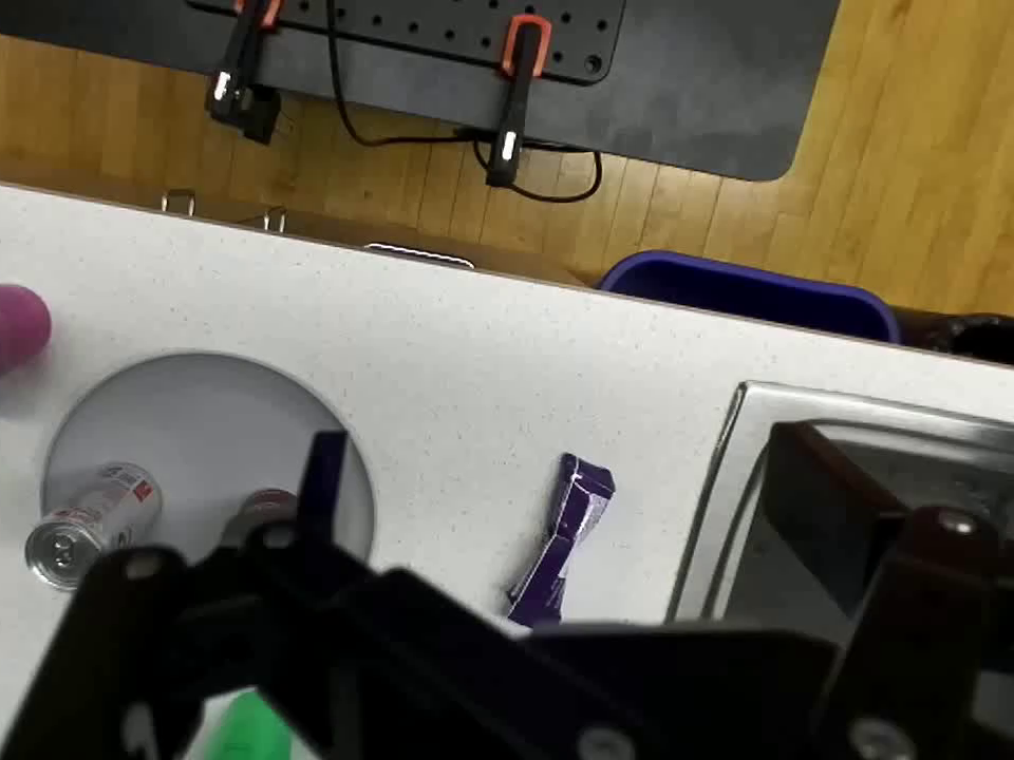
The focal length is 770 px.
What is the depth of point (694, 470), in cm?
61.0
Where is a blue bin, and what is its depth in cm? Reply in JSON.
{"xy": [657, 276], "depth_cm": 97.0}
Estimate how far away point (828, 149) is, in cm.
136.4
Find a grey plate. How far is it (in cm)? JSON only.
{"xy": [198, 415], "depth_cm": 60.1}
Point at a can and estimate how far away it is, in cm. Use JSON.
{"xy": [104, 518], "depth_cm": 52.9}
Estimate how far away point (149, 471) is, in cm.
61.3
